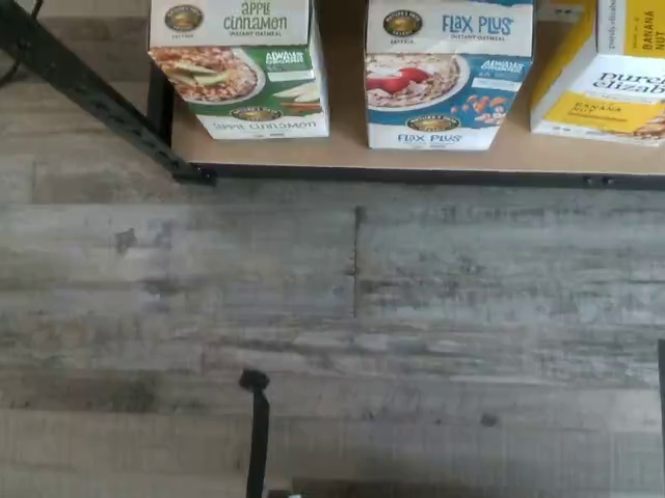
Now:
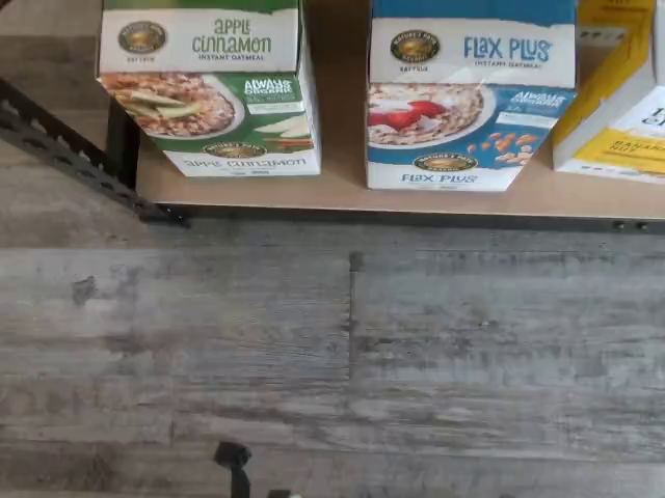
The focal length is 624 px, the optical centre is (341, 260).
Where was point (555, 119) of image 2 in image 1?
[519, 84]
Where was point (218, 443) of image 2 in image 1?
[242, 371]
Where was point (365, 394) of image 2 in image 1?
[368, 329]
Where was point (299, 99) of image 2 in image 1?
[310, 68]
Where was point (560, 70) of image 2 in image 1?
[519, 41]
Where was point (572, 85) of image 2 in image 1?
[528, 54]
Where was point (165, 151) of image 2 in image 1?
[198, 115]
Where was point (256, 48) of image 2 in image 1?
[275, 25]
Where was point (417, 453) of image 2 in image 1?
[412, 379]
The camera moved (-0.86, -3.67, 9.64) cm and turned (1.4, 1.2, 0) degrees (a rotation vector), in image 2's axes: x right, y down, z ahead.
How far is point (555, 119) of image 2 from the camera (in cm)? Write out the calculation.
Match in image 1: (519, 84)
Lens distortion: small
Without the rotation = (519, 84) rotated by (-1.4, -1.2, 0) degrees = (504, 101)
Disparity in x = 504 − 555 = -51 px
Pixels from centre = 504 − 341 = 163 px
Depth = (focal length × move right − pixels from centre × move ahead) ÷ disparity = (624 × (-0.86) − 163 × 9.64) ÷ (-51) = (-536.64 − 1571.32) ÷ (-51) = -2107.96 ÷ (-51) = 41.3 cm
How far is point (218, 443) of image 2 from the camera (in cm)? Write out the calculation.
Match in image 1: (242, 371)
Lens distortion: small
Without the rotation = (242, 371) rotated by (-1.4, -1.2, 0) degrees = (228, 387)
Disparity in y = 387 − 443 = -56 px
Pixels from centre = 387 − 260 = 127 px
Depth = (focal length × move down − pixels from centre × move ahead) ÷ disparity = (624 × (-3.67) − 127 × 9.64) ÷ (-56) = (-2290.08 − 1224.28) ÷ (-56) = -3514.36 ÷ (-56) = 62.8 cm
